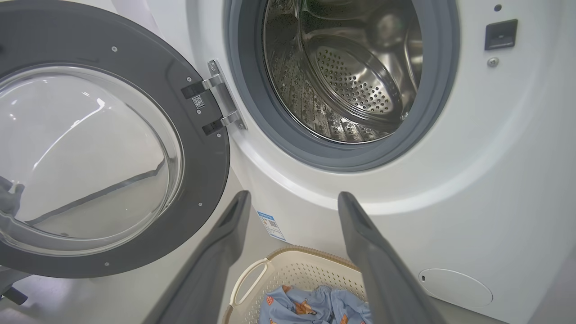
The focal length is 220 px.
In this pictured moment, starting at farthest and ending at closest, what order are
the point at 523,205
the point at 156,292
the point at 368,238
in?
the point at 156,292 > the point at 523,205 > the point at 368,238

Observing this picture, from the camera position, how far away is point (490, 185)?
243 mm

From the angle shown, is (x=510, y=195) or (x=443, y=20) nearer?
(x=443, y=20)

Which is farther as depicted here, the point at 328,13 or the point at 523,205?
the point at 328,13

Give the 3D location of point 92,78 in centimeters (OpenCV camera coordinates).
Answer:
(-29.4, -15.2, 32.7)

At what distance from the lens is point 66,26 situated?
0.976ft

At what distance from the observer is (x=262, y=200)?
23.10 inches

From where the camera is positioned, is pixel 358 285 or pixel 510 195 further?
pixel 358 285

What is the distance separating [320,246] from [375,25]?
1.805ft

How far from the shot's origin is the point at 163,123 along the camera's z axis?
392 millimetres

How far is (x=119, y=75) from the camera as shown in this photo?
13.51 inches

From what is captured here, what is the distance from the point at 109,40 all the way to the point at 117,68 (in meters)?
0.040

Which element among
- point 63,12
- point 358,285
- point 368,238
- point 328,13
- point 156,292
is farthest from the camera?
point 156,292

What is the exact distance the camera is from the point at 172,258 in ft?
2.749

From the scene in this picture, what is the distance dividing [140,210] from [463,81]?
52.6 centimetres

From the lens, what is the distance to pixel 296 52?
657 mm

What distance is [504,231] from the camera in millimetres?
263

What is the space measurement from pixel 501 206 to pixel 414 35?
42.5 cm

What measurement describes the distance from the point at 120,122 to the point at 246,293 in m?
0.390

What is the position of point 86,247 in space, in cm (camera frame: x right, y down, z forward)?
(-36.4, 12.5, 39.4)

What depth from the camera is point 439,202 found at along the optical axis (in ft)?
0.964

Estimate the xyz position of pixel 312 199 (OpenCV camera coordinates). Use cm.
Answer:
(5.3, 4.2, 46.2)

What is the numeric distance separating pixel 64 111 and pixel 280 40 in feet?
1.644
